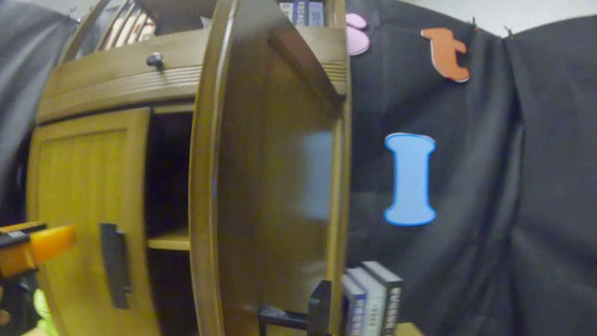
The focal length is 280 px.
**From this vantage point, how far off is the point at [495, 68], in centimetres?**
76.5

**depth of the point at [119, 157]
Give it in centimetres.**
33.6

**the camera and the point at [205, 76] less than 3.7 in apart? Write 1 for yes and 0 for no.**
0

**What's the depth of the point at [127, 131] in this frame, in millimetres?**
341

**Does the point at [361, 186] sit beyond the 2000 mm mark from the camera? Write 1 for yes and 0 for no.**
0

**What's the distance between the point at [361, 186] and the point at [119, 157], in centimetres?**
63.7

